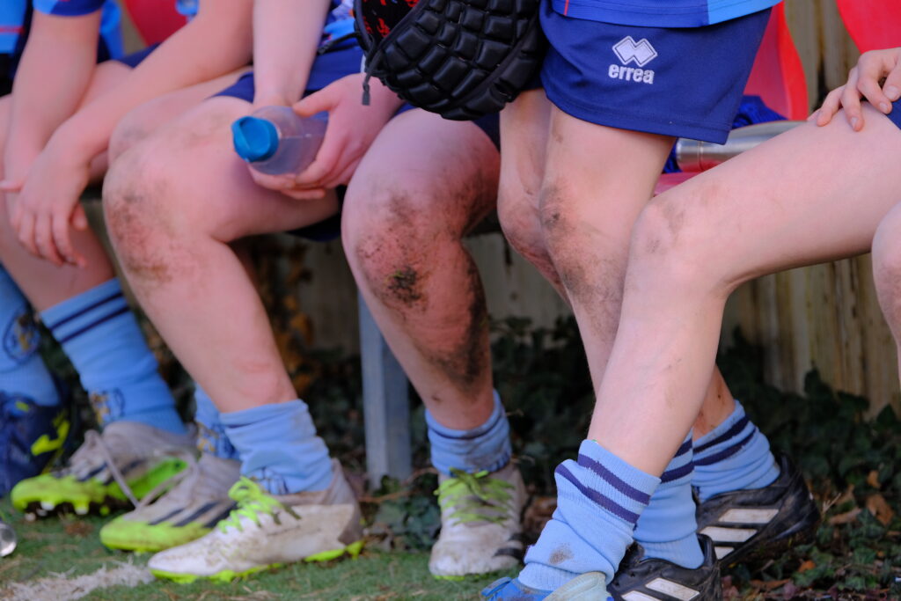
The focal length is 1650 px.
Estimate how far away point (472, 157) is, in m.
1.889
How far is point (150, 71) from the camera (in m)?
2.161
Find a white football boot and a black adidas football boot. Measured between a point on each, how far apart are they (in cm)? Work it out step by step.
White football boot: pixel (268, 532), depth ~ 193.7 cm
Black adidas football boot: pixel (760, 518), depth ~ 178.4 cm
Difference across the image ~ 54.8 cm
Depth difference = 193.7 - 178.4 = 15.3 cm
Distance = sqrt(difference across the image**2 + depth difference**2) = sqrt(54.8**2 + 15.3**2) = 56.9 cm
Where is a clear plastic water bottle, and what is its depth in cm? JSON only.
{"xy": [278, 140], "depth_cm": 185.9}
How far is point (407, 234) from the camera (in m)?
1.845
